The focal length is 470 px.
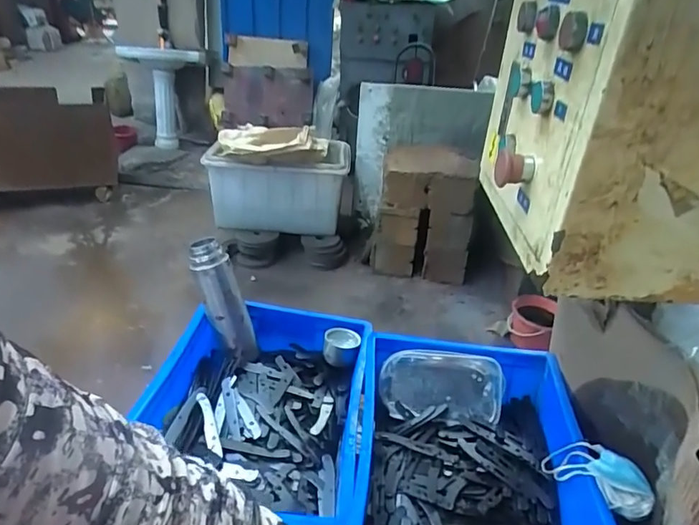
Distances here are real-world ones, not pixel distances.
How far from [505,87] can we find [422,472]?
542 mm

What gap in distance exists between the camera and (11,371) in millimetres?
194

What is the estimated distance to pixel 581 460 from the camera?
0.60m

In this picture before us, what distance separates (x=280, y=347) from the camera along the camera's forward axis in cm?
86.3

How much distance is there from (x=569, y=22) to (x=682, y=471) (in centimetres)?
40.6

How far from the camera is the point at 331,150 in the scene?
8.555ft

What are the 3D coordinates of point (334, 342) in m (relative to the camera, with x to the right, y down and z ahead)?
(-0.026, 0.138, 0.818)

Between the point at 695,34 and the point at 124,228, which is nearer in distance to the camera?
the point at 695,34

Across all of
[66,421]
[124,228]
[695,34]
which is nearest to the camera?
[66,421]

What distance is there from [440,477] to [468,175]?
161.6 centimetres

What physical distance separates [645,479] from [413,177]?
180.4cm

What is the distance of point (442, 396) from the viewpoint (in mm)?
766

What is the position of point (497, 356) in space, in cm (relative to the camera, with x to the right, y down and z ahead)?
(24.6, 15.6, 79.3)

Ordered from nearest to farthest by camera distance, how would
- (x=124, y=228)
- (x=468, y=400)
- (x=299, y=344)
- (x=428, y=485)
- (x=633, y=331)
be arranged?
1. (x=633, y=331)
2. (x=428, y=485)
3. (x=468, y=400)
4. (x=299, y=344)
5. (x=124, y=228)

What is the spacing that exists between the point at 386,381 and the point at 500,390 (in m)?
0.18

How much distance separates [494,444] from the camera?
0.72 metres

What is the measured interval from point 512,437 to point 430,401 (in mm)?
131

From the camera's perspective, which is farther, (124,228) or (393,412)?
(124,228)

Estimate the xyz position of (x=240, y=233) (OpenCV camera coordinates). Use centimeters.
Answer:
(-54.4, -14.3, 236.6)

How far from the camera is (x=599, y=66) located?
1.225ft

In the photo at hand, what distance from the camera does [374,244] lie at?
236.3 centimetres

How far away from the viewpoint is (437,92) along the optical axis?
213.6 centimetres
